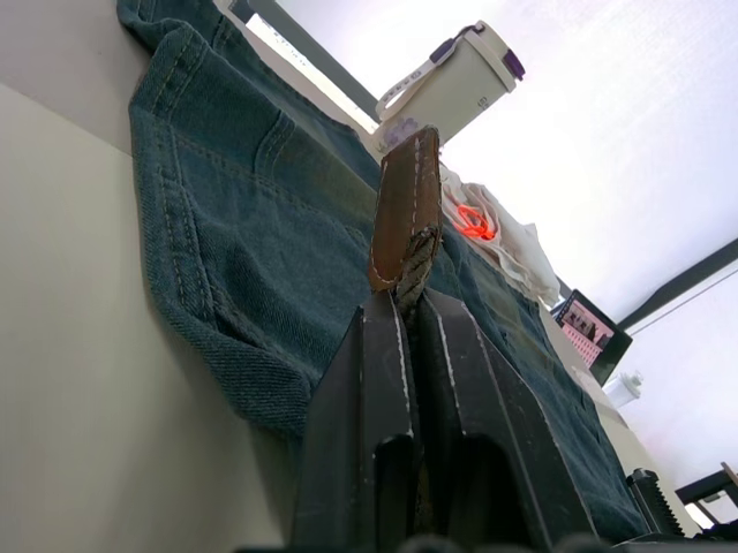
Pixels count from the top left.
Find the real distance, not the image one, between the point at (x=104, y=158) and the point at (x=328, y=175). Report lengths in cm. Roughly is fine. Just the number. 17
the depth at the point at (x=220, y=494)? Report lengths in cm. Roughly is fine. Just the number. 12
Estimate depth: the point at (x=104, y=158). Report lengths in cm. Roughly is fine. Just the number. 18
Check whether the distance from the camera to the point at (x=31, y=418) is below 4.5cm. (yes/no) No.
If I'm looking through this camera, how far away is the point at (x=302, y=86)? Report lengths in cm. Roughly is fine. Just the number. 51
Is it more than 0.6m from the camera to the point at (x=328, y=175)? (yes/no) No.
